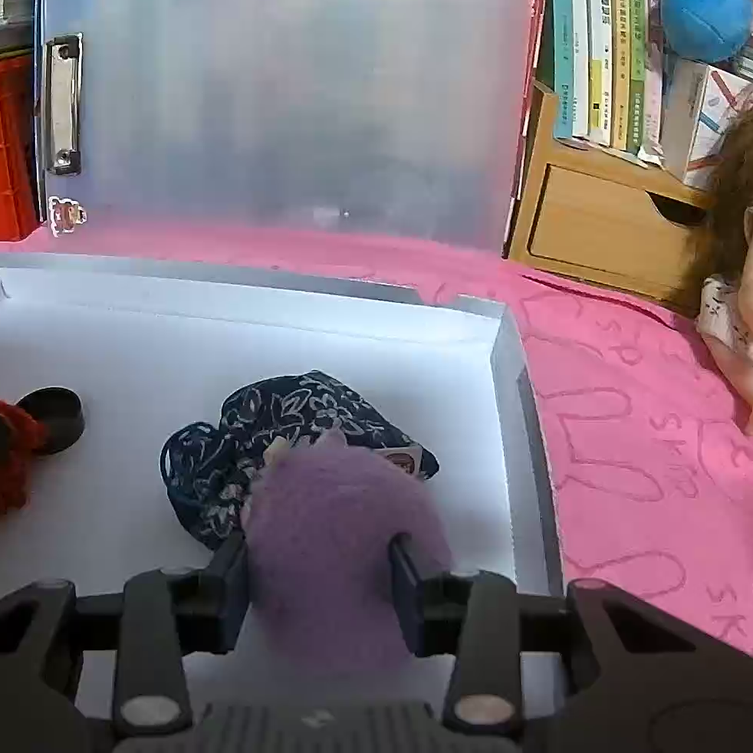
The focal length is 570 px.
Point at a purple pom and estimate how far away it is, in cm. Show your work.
Pixel: (327, 508)
Edge pixels: (295, 659), (381, 456)
Apparent span = √((381 − 295)² + (659 − 456)²) = 220 px
True span ≈ 5.5 cm
Distance = focal length × true span ÷ apparent span = 570 × 5.5 ÷ 220 = 14.2 cm
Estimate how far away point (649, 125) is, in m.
0.36
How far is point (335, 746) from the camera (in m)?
0.05
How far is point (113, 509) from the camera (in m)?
0.21
